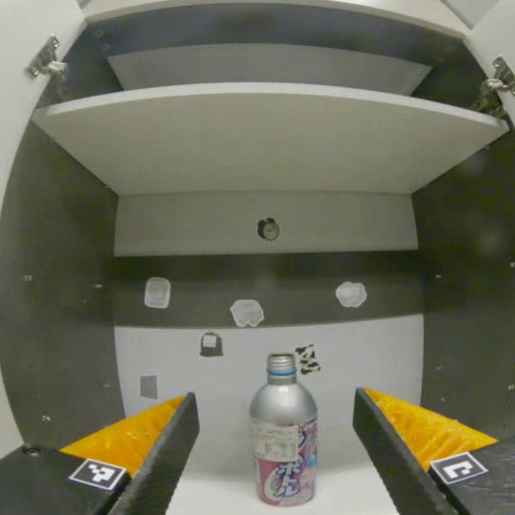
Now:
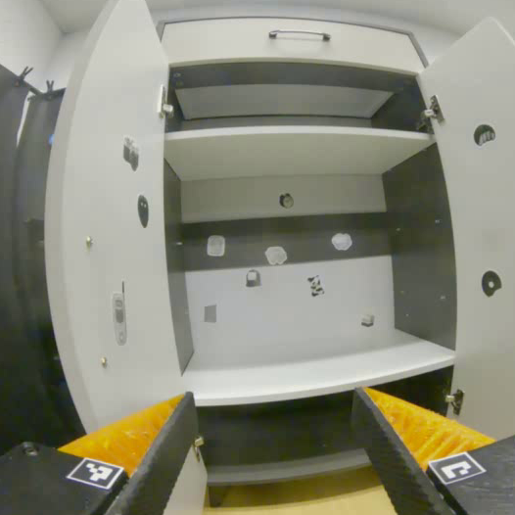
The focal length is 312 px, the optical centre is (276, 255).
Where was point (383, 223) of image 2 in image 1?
[414, 267]
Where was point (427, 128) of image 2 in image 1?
[493, 109]
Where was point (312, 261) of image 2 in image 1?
[304, 324]
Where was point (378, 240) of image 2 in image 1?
[406, 292]
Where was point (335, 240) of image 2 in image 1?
[341, 292]
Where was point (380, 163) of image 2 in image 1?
[412, 173]
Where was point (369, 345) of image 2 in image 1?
hidden
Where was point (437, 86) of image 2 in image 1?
[501, 44]
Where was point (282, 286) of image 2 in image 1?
[255, 358]
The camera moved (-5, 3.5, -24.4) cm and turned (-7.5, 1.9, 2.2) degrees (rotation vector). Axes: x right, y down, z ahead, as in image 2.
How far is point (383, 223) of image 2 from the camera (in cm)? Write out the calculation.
Same point in image 1: (414, 267)
Lens distortion: too large to triangulate
Depth: about 70.6 cm
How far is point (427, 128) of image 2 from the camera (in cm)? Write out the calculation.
Same point in image 1: (493, 109)
Lens distortion: too large to triangulate
Depth: about 47.9 cm
